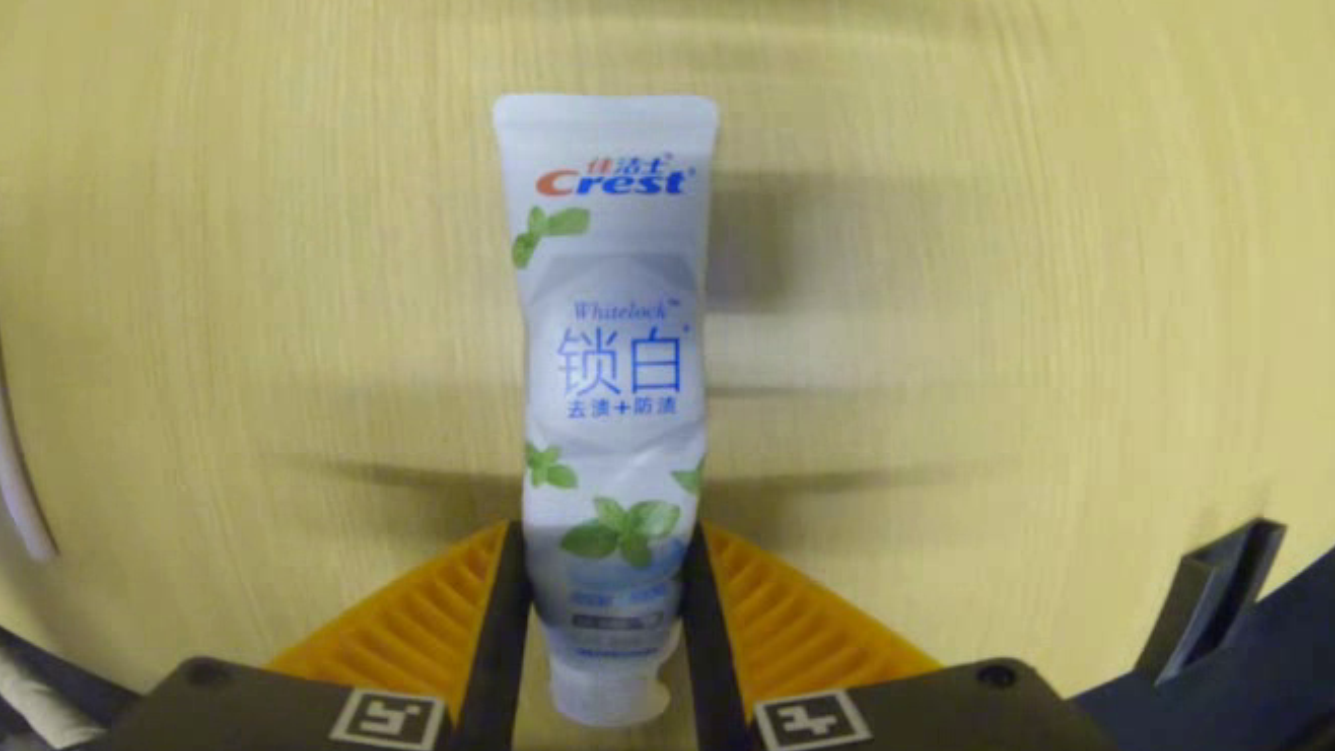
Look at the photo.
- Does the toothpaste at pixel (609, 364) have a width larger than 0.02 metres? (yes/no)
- yes
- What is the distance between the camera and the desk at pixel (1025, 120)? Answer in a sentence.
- Along the camera's viewing axis, the desk at pixel (1025, 120) is 0.134 metres out.
